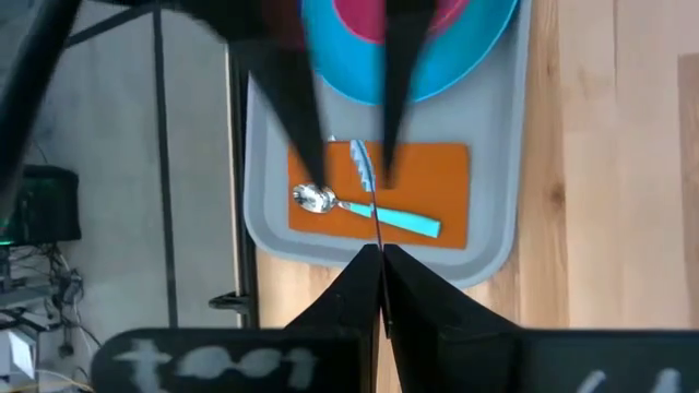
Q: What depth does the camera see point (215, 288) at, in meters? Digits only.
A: 1.790
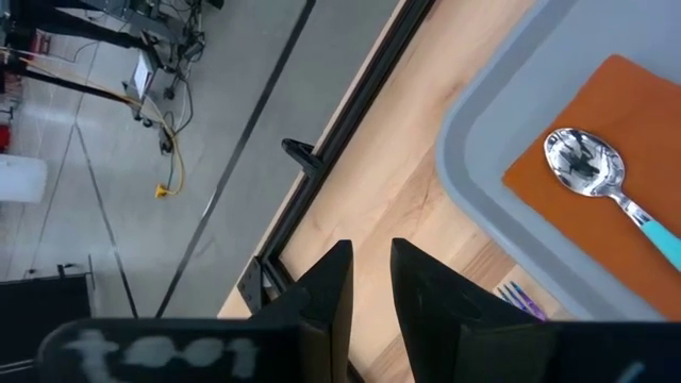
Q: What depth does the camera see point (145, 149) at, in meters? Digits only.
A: 3.021
